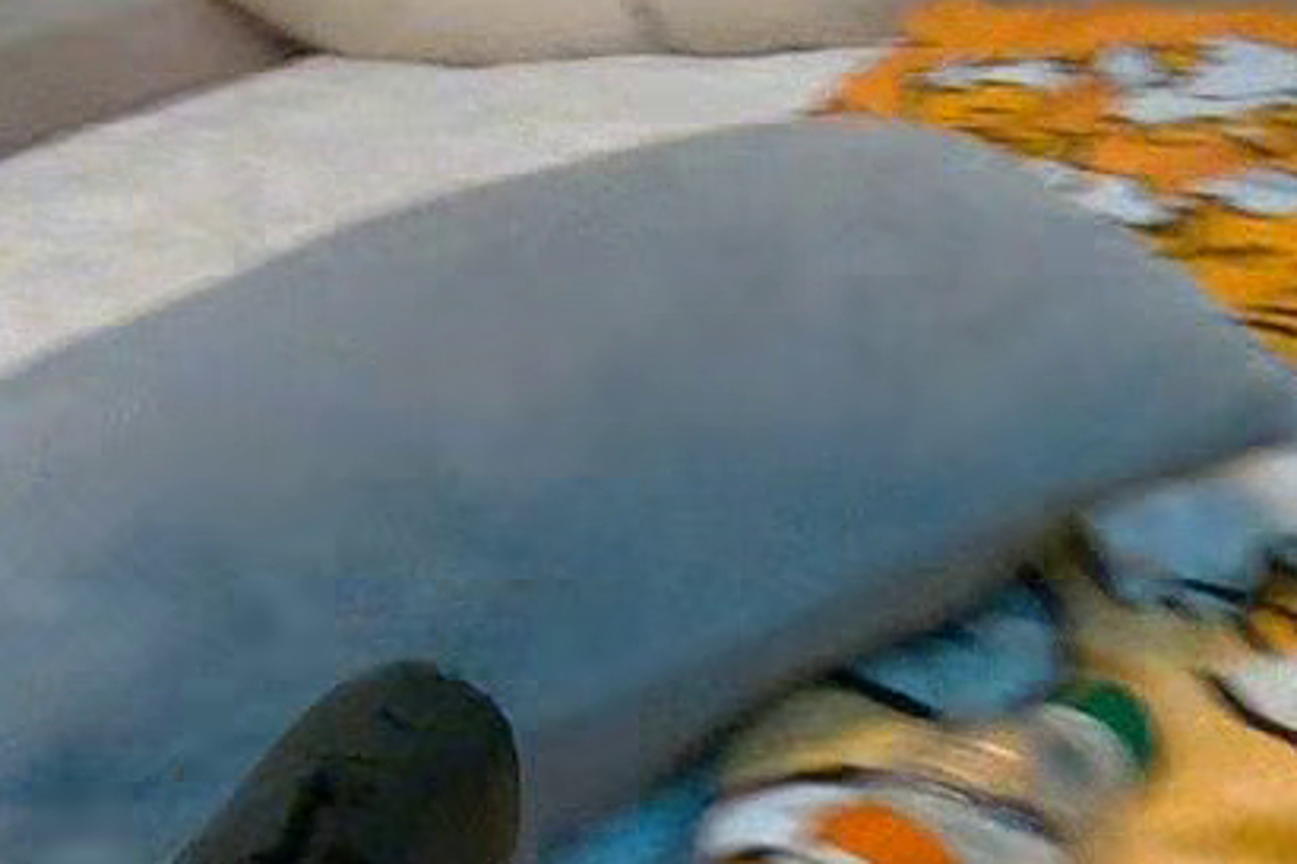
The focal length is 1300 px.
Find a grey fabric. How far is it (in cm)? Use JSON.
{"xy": [627, 438], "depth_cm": 29.5}
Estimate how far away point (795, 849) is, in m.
0.266
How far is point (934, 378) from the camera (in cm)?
31.9
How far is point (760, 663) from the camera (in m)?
0.326
